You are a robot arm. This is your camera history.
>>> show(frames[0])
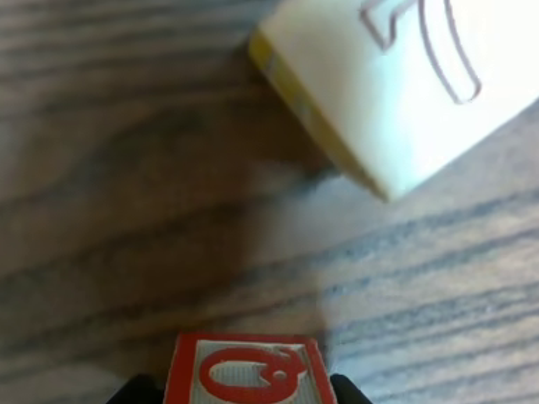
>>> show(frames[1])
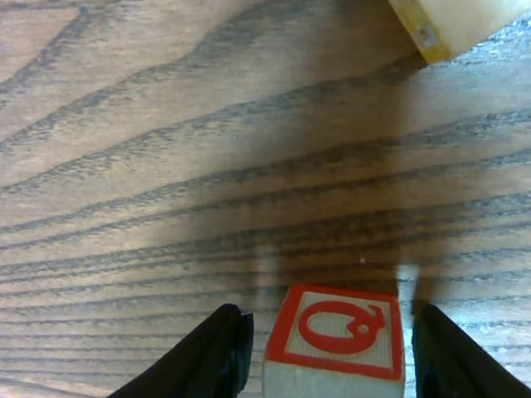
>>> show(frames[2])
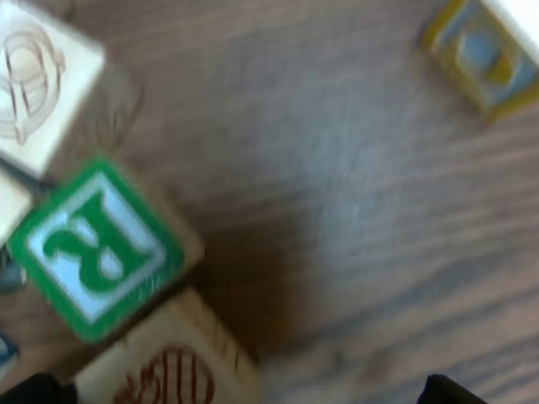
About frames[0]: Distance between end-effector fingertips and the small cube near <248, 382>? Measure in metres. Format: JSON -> {"answer_m": 0.017}
